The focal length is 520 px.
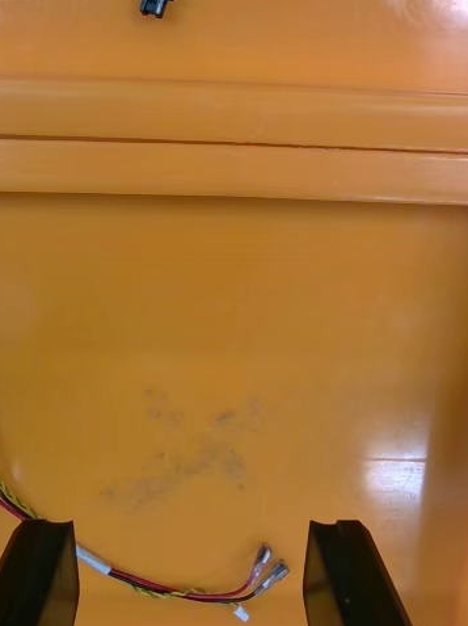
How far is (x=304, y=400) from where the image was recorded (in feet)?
0.83

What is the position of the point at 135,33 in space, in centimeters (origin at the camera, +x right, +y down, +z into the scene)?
(-3.7, -10.6, 18.8)

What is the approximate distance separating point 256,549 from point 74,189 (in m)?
0.22

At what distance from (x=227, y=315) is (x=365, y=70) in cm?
11.6

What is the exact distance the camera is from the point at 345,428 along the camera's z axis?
0.860 ft

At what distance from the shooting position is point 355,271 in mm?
232

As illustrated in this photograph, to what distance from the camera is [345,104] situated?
0.15m

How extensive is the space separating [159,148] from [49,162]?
0.03 meters

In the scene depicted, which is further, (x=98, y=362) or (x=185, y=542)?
(x=185, y=542)

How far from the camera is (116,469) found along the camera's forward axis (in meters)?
0.26

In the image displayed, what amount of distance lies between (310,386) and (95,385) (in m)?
0.10

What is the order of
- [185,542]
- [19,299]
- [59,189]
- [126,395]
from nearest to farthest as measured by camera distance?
1. [59,189]
2. [19,299]
3. [126,395]
4. [185,542]

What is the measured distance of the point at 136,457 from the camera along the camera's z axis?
0.26 m

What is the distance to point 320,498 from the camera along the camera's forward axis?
27.7 cm

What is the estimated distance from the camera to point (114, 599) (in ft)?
0.95

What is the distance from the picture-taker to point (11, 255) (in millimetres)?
216

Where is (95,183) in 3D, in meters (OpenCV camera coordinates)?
(-0.041, -0.038, 0.147)

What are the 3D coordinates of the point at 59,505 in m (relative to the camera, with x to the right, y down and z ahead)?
(-0.090, 0.099, 0.265)

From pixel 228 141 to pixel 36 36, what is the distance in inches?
3.97

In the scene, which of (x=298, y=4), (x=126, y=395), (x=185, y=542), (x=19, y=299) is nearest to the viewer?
(x=298, y=4)

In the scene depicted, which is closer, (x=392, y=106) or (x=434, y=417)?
(x=392, y=106)

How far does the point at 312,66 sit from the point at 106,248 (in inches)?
4.38

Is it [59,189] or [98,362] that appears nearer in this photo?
[59,189]
